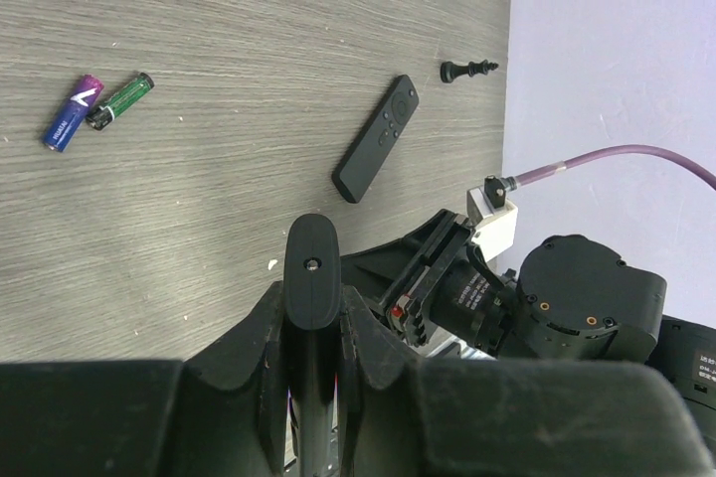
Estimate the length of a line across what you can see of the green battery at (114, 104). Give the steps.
Real span ≈ 4.3 cm
Opposite edges: (90, 124), (149, 77)
Span in the image = √((149 − 90)² + (124 − 77)²) = 75 px
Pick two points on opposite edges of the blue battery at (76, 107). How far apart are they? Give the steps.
Real span ≈ 4.3 cm
Opposite edges: (50, 148), (95, 79)
Span in the image = √((95 − 50)² + (148 − 79)²) = 82 px
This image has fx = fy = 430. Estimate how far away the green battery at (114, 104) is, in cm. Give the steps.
Distance = focal length × real span / span in the image = 430 × 4.3 / 75 = 24.7 cm
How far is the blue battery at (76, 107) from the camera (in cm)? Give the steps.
Distance = focal length × real span / span in the image = 430 × 4.3 / 82 = 22.5 cm
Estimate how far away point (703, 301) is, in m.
0.597
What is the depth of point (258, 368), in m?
0.076
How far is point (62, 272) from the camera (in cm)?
23.1
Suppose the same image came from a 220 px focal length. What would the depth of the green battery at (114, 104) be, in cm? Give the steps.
Distance = focal length × real span / span in the image = 220 × 4.3 / 75 = 12.6 cm
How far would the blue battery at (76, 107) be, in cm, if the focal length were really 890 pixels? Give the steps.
Distance = focal length × real span / span in the image = 890 × 4.3 / 82 = 46.7 cm
